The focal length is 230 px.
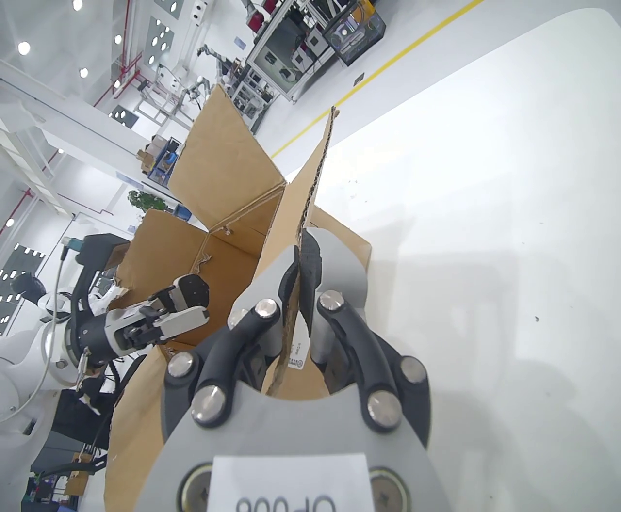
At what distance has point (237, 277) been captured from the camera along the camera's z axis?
1.591 ft

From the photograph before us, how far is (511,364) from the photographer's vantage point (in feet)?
0.56

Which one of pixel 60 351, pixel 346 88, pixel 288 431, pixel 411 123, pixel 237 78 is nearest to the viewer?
pixel 288 431

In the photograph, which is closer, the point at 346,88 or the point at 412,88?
the point at 412,88

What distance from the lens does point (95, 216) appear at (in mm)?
6936

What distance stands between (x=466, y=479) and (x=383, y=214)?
0.30m

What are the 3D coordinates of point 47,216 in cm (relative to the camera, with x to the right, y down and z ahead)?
(-767.7, -92.3, 646.8)

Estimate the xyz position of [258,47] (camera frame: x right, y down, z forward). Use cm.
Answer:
(-59.8, -267.4, 299.4)

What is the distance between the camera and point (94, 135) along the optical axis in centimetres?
520.0

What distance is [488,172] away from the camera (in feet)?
0.82

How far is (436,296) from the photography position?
9.50 inches

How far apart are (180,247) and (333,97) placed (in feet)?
8.59

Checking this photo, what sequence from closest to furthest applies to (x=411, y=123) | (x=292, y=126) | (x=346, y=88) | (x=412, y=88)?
(x=411, y=123), (x=412, y=88), (x=346, y=88), (x=292, y=126)

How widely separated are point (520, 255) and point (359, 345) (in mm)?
218

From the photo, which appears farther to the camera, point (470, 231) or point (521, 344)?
point (470, 231)

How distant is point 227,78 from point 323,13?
338.2 centimetres

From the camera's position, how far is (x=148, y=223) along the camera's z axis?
0.42m

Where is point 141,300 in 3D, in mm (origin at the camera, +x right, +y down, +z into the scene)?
(-285, 95, 402)

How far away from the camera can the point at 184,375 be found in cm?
7.0

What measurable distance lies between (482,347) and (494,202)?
0.15m

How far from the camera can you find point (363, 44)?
228.0cm

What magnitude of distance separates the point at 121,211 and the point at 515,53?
9087 mm

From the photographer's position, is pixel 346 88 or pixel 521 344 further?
pixel 346 88
